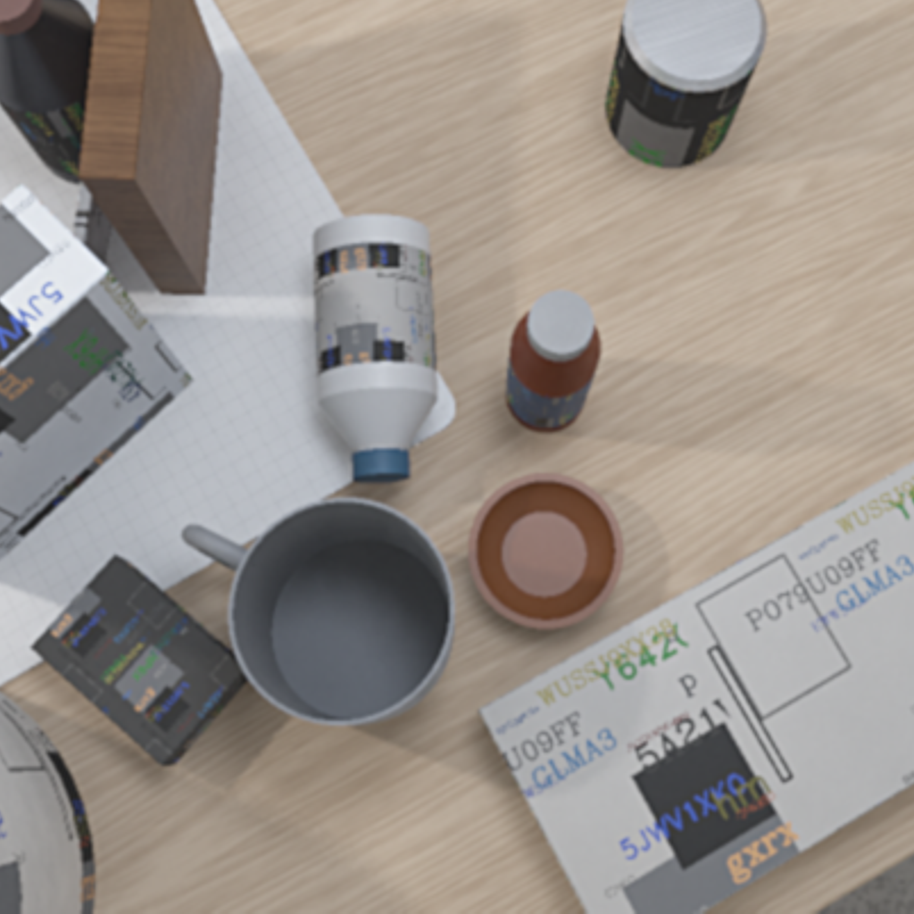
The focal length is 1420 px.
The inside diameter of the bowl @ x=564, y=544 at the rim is 73 millimetres.
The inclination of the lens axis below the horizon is 79°.
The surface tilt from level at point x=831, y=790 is 0°.
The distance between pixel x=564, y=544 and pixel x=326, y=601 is 129 millimetres.
